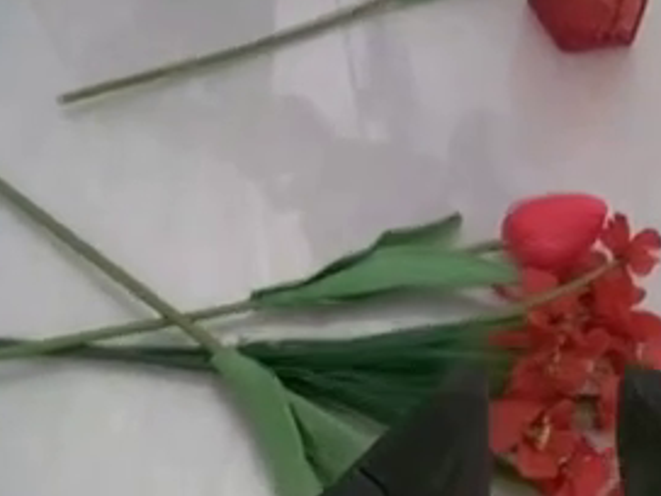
I need the depth offset of pixel (61,312) relative to the red blossoms located at (572,373), please. Measure in cm.
=> 4.3 centimetres
I need the depth offset of pixel (249,254) relative to pixel (428,387), please. Measure in cm.
=> 5.0 centimetres
Next: pixel (601,324) or pixel (239,217), which is closer to the camera?
=> Pixel (601,324)
Give me the depth of pixel (409,275). Measure in cm.
=> 32.2 centimetres
